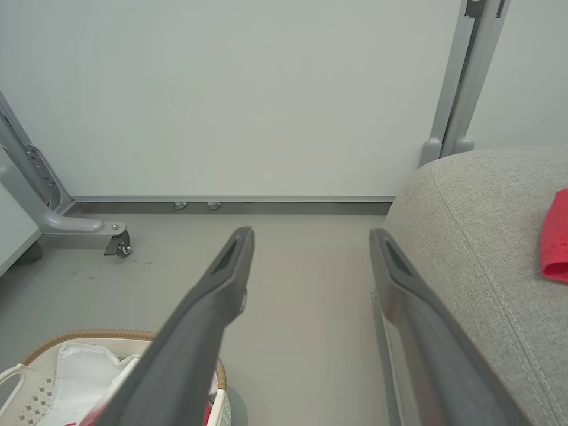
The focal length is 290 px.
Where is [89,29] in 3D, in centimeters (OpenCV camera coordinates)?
(-36.8, -34.7, 55.1)

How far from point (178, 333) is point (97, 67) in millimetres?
712

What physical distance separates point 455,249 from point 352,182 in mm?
456

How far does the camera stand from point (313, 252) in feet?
2.307

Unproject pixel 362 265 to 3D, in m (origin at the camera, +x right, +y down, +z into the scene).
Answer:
(0.183, 0.121, 0.661)

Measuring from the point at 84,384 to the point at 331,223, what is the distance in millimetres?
588

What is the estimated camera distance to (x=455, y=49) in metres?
0.511

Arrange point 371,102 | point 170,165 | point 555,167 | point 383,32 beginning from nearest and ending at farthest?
1. point 555,167
2. point 383,32
3. point 371,102
4. point 170,165

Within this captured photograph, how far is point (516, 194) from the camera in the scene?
27.6 centimetres

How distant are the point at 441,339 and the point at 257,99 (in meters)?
0.612

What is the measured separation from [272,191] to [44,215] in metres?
0.541

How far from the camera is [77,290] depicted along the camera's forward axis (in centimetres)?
67.8

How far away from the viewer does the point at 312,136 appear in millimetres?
647

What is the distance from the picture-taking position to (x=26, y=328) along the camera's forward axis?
611 millimetres

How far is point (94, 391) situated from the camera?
437mm

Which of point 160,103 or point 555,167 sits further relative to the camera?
point 160,103

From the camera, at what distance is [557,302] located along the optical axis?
191 mm

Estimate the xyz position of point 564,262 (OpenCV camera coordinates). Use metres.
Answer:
(0.200, 0.035, 0.189)

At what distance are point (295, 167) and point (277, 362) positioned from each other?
42.1cm

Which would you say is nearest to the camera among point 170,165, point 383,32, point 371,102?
point 383,32

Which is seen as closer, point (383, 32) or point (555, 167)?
point (555, 167)

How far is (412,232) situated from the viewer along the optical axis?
33.7cm

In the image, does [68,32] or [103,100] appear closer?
[68,32]
